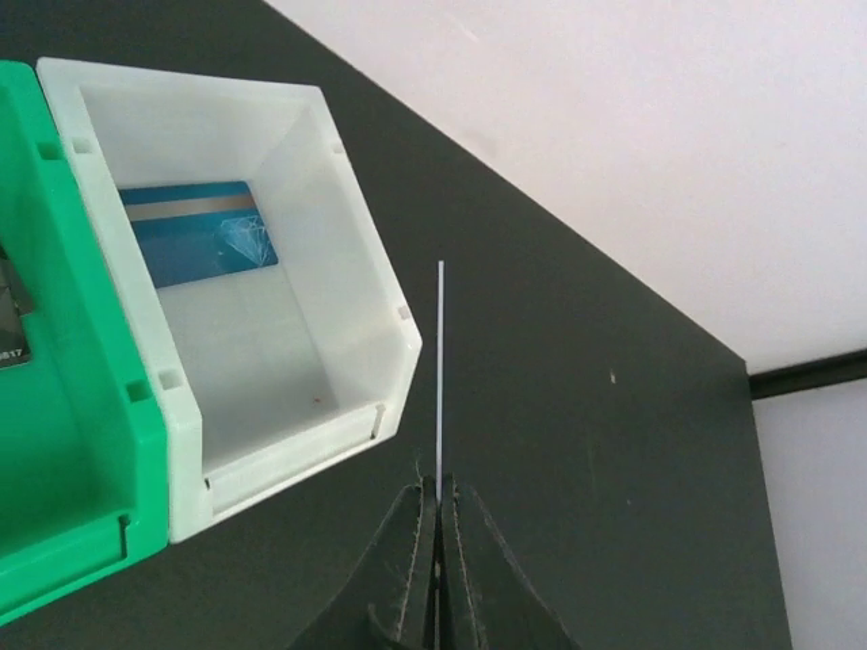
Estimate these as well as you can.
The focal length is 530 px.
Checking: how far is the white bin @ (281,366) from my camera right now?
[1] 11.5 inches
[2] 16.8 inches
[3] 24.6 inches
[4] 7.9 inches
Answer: [1] 11.5 inches
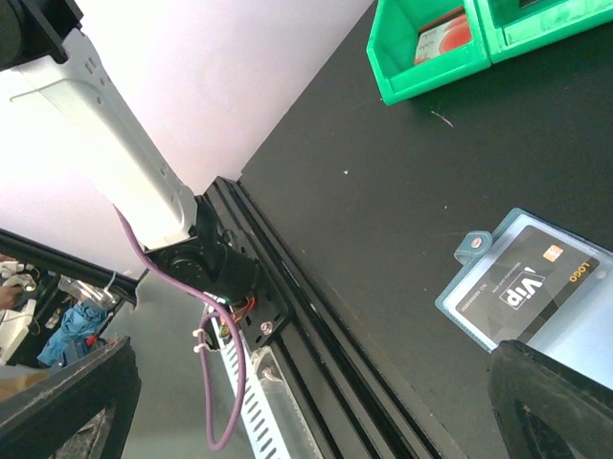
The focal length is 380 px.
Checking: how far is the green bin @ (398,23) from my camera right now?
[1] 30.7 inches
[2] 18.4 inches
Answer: [2] 18.4 inches
